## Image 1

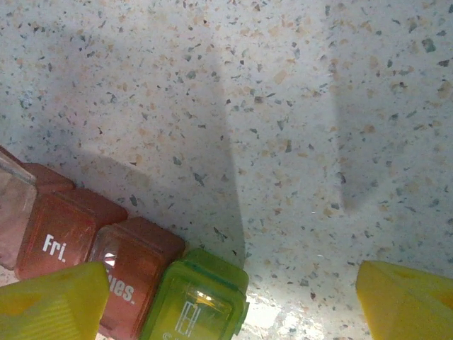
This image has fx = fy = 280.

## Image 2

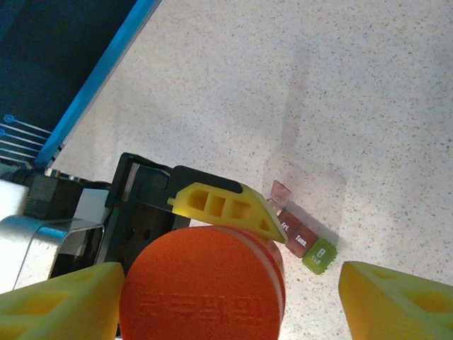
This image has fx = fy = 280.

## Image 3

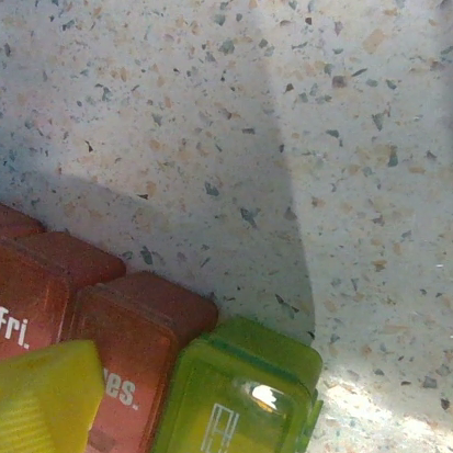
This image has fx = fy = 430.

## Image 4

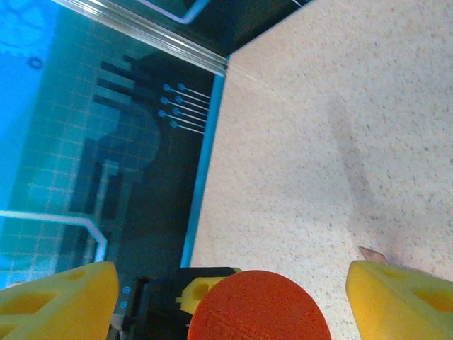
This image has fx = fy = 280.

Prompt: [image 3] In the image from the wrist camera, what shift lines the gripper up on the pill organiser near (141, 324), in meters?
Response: Just 0.032 m to the left and 0.008 m up.

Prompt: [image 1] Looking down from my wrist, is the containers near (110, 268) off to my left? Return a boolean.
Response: True

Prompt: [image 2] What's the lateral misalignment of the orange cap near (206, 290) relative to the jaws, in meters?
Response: Roughly 0.007 m to the left for the orange cap near (206, 290).

